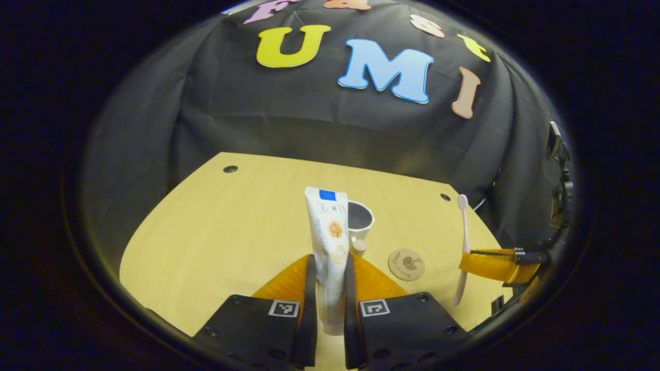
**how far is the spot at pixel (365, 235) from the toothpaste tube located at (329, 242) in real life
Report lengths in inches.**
The estimated distance from the spot at pixel (365, 235) to the toothpaste tube located at (329, 242) is 7.7in.

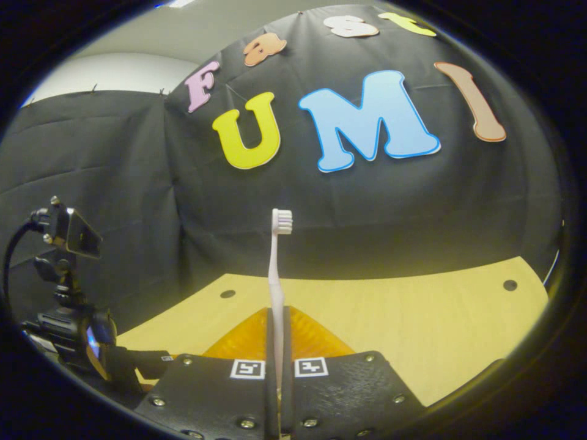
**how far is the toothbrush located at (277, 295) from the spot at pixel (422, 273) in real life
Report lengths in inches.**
The estimated distance from the toothbrush located at (277, 295) to the spot at pixel (422, 273) is 21.3in.

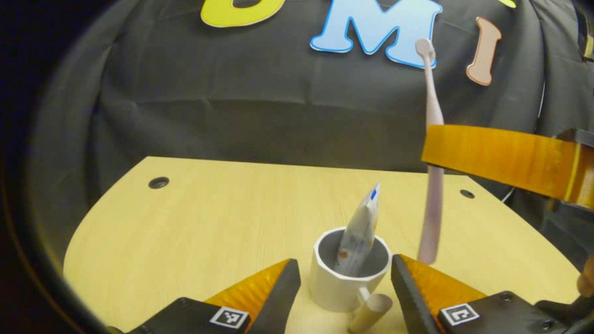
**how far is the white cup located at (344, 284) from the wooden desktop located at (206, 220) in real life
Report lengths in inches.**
The estimated distance from the white cup located at (344, 284) to the wooden desktop located at (206, 220) is 11.4in.

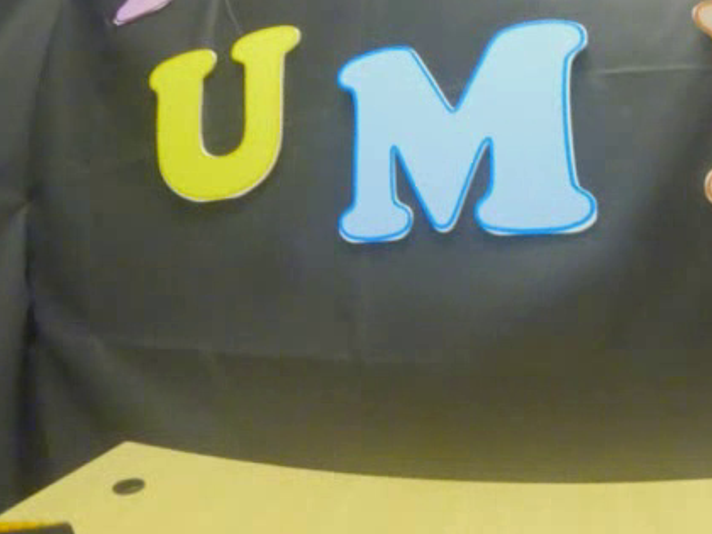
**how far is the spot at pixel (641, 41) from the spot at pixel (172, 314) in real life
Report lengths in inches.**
The estimated distance from the spot at pixel (641, 41) to the spot at pixel (172, 314) is 34.2in.

